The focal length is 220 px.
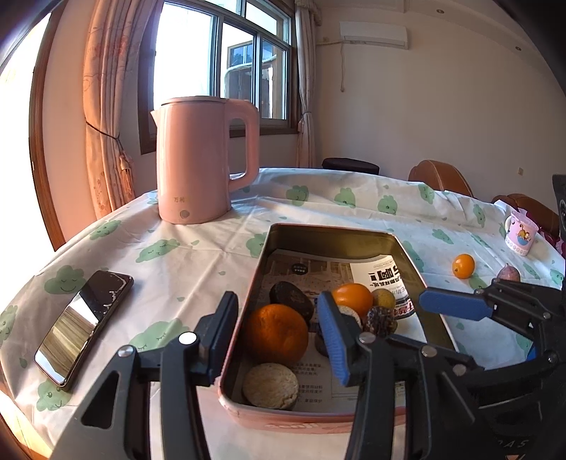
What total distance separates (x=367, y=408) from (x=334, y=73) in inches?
112.02

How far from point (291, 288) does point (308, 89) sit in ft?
7.841

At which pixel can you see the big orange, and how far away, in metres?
(276, 338), 0.126 metres

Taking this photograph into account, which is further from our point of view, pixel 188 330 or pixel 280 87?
pixel 280 87

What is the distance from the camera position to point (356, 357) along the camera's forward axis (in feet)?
0.229

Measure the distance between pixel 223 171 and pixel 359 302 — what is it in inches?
11.84

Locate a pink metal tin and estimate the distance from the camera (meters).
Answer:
(333, 230), 0.242 meters

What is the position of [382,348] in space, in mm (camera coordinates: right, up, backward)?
(40, -40, -68)

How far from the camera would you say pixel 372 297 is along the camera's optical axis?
0.174 metres

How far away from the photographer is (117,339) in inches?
5.61

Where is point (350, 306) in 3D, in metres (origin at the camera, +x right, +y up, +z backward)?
(0.061, -0.053, -0.165)

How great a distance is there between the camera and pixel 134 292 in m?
0.198

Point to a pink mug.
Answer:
(520, 237)

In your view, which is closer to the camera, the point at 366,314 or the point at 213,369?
the point at 213,369

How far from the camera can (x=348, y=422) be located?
0.242ft

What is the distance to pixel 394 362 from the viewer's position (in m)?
0.064

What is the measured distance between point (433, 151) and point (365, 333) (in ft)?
8.740

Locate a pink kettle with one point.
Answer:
(198, 159)

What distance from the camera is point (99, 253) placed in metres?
0.233

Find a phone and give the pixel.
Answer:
(83,318)

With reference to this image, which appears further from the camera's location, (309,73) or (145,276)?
(309,73)

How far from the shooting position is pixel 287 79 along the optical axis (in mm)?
1827
